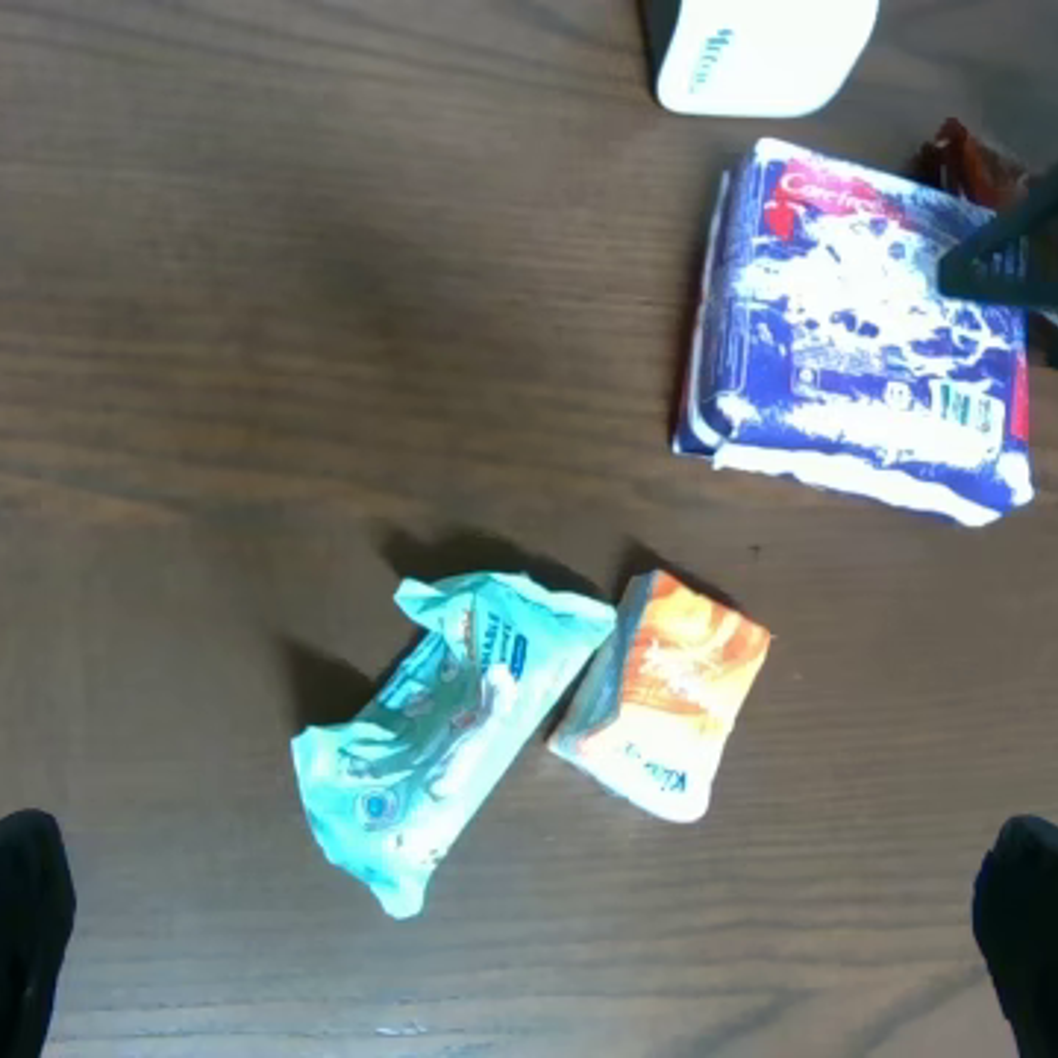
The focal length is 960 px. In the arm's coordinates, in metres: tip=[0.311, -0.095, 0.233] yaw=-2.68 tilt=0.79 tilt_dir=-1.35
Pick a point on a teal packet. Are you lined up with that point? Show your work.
Teal packet: pixel (398, 768)
Going straight down, the gripper lands at: (355, 839)
Offset right in the picture ≈ 0.012 m
Offset up in the picture ≈ 0.021 m
Picture right, in the arm's axes = (cos(yaw), sin(yaw)) = (cos(-2.68), sin(-2.68)) = (-0.895, -0.445)
Picture up, in the arm's axes = (-sin(yaw), cos(yaw)) = (0.445, -0.895)
Move = offset right * picture right + offset up * picture up = 0.012 * (-0.895, -0.445) + 0.021 * (0.445, -0.895) = (-0.001, -0.024) m
Goal = tip + move = (0.311, -0.095) + (-0.001, -0.024) = (0.310, -0.119) m
Distance to move = sqrt((-0.001)^2 + (-0.024)^2) = 0.024 m
Lined up (within 0.02 m)? 0.024 >= 0.02, so no
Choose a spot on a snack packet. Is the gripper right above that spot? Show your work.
Snack packet: pixel (645, 730)
Going straight down, the gripper lands at: (355, 839)
Offset right in the picture ≈ 0.094 m
Offset up in the picture ≈ 0.036 m
Picture right, in the arm's axes = (cos(yaw), sin(yaw)) = (cos(-2.68), sin(-2.68)) = (-0.895, -0.445)
Picture up, in the arm's axes = (-sin(yaw), cos(yaw)) = (0.445, -0.895)
Move = offset right * picture right + offset up * picture up = 0.094 * (-0.895, -0.445) + 0.036 * (0.445, -0.895) = (-0.068, -0.074) m
Goal = tip + move = (0.311, -0.095) + (-0.068, -0.074) = (0.243, -0.169) m
Distance to move = sqrt((-0.068)^2 + (-0.074)^2) = 0.100 m
Lined up (within 0.02 m)? 0.100 >= 0.02, so no
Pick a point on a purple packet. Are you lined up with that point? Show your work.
Purple packet: pixel (853, 371)
Going straight down, the gripper lands at: (355, 839)
Offset right in the picture ≈ 0.164 m
Offset up in the picture ≈ 0.161 m
Picture right, in the arm's axes = (cos(yaw), sin(yaw)) = (cos(-2.68), sin(-2.68)) = (-0.895, -0.445)
Picture up, in the arm's axes = (-sin(yaw), cos(yaw)) = (0.445, -0.895)
Move = offset right * picture right + offset up * picture up = 0.164 * (-0.895, -0.445) + 0.161 * (0.445, -0.895) = (-0.075, -0.217) m
Goal = tip + move = (0.311, -0.095) + (-0.075, -0.217) = (0.236, -0.312) m
Distance to move = sqrt((-0.075)^2 + (-0.217)^2) = 0.230 m
Lined up (within 0.02 m)? 0.230 >= 0.02, so no
